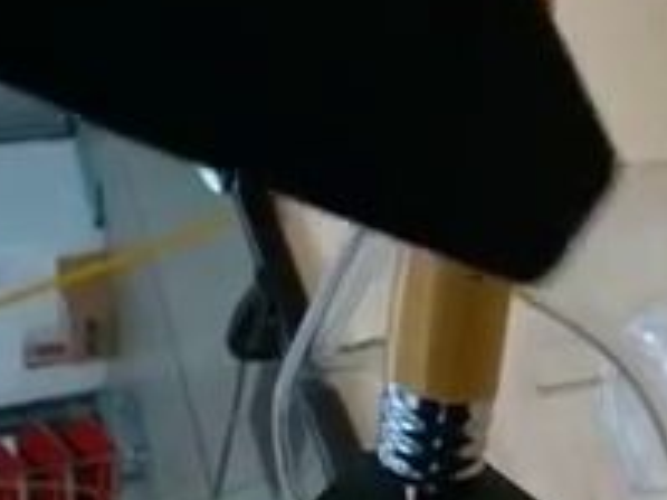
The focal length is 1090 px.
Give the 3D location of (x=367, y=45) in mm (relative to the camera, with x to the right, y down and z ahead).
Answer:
(2, -12, 64)

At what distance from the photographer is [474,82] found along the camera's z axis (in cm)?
6.8

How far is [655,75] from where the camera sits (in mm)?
313

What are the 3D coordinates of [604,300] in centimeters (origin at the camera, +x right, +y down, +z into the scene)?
(8.9, 1.7, 35.8)

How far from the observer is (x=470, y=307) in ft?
0.28

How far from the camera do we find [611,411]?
1.191 ft

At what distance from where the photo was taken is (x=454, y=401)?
0.09m

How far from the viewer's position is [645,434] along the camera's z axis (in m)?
0.35

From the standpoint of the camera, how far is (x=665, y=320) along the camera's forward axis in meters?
0.33

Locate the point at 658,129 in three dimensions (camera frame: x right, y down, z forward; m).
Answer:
(0.093, -0.034, 0.315)

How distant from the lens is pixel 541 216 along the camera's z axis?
73 mm

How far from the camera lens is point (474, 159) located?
0.07 metres
